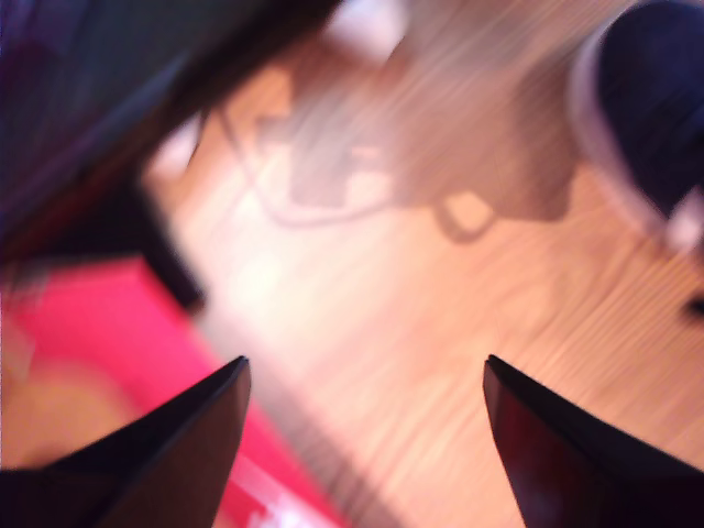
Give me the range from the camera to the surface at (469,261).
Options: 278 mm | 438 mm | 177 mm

278 mm

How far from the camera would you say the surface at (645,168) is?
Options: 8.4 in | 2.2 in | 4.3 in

8.4 in

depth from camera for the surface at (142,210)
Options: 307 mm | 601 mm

307 mm

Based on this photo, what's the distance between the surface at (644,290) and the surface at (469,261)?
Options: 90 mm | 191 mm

90 mm

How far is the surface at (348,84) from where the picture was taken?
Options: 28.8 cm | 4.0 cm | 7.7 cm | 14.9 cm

28.8 cm

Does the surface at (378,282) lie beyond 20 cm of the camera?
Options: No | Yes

Yes

